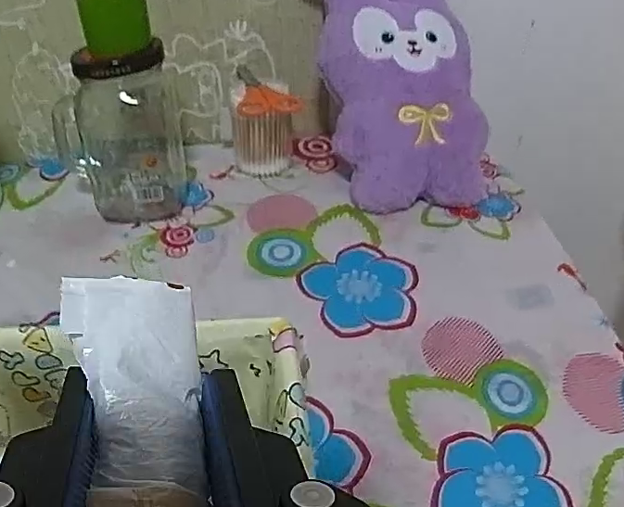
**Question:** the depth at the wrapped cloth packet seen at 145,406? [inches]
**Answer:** 4.1 in

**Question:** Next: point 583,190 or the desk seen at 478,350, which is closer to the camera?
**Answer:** The desk seen at 478,350

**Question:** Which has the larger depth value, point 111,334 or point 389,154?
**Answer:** Point 389,154

